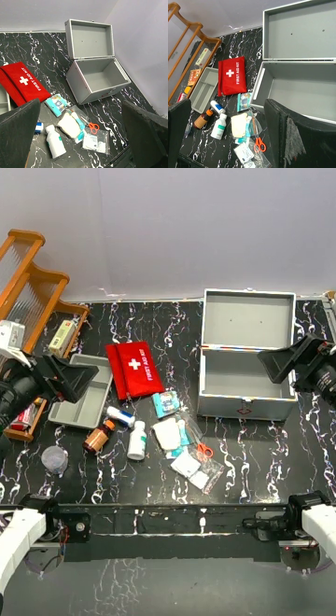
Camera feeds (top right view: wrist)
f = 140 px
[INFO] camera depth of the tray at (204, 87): 71.7 centimetres
